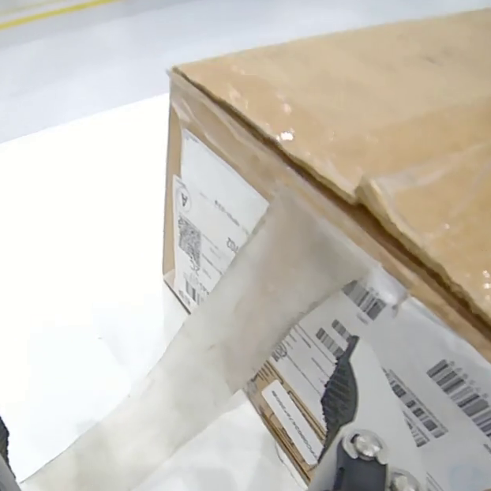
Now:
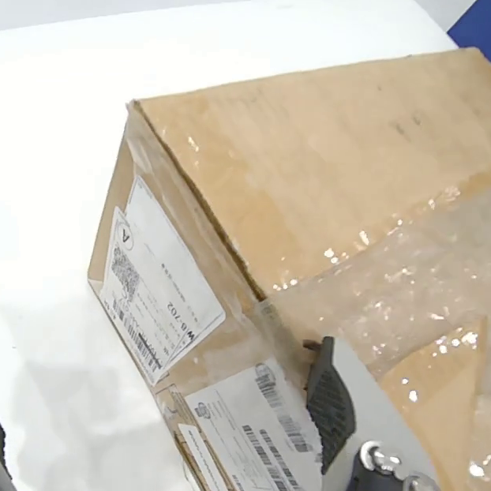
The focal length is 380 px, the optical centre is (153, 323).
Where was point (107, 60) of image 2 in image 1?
hidden
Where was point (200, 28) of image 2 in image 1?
hidden
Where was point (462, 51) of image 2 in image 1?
[489, 10]
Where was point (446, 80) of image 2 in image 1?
[474, 28]
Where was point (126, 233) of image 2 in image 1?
[184, 195]
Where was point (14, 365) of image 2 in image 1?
[99, 352]
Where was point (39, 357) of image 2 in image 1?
[122, 345]
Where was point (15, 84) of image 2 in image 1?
[96, 148]
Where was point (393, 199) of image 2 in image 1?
[431, 101]
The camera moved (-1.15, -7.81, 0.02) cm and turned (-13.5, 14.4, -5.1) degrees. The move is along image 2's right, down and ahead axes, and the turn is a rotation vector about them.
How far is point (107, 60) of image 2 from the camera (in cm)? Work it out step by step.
Match in image 1: hidden, so can't triangulate
Estimated depth ≈ 37.6 cm
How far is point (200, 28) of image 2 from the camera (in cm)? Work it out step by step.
Match in image 1: hidden, so can't triangulate
Estimated depth ≈ 43.5 cm
